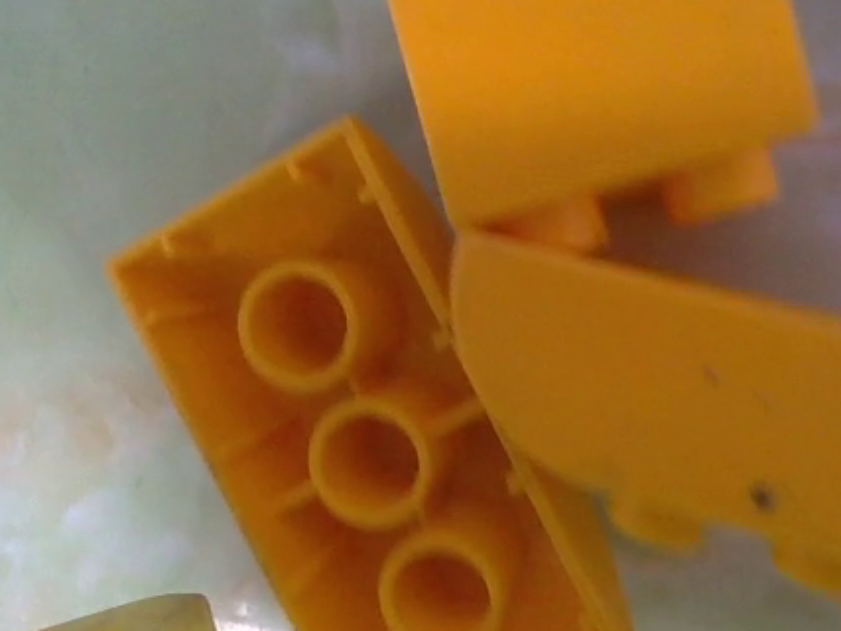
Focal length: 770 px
To be in the horizontal centre of the wrist-camera image, the smooth-faced orange block at [582, 16] would need to be nudged to the left.
Relative to the upturned orange brick at [373, 460], the gripper is on the right.
Toward the upturned orange brick at [373, 460], the smooth-faced orange block at [582, 16] must move in the image in this vertical direction: down.
